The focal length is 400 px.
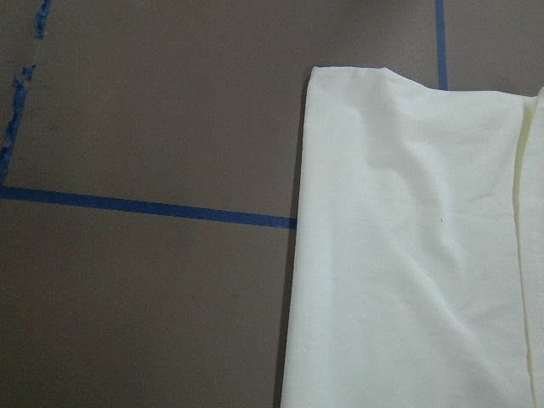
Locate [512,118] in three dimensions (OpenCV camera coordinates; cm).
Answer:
(25.5, -9.3, 41.9)

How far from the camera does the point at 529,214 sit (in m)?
0.39

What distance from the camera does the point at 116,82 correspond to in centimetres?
35.5

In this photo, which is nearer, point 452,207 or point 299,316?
point 299,316

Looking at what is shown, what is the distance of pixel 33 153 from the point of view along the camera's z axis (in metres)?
0.33

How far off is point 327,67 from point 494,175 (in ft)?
0.66

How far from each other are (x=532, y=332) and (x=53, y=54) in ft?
1.65

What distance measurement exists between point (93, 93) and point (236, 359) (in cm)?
25.8

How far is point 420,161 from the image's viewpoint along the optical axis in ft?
1.27

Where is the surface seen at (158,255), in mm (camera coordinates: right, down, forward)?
(-94, 40, 325)

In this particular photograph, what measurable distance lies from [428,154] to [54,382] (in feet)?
1.24

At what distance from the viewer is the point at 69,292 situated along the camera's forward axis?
0.31 meters

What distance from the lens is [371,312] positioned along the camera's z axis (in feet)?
1.12

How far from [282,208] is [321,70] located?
14.7 centimetres

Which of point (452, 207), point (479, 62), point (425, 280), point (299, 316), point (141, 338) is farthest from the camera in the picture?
point (479, 62)

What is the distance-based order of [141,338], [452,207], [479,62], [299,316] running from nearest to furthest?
[141,338] < [299,316] < [452,207] < [479,62]

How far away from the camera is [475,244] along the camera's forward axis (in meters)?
0.37

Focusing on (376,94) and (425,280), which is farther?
(376,94)

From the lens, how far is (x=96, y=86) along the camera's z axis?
1.151 feet

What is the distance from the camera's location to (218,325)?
319 mm

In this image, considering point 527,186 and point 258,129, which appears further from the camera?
point 527,186

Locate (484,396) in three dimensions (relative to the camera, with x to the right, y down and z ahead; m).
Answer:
(0.182, 0.164, 0.339)

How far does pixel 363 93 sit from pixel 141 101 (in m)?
0.21
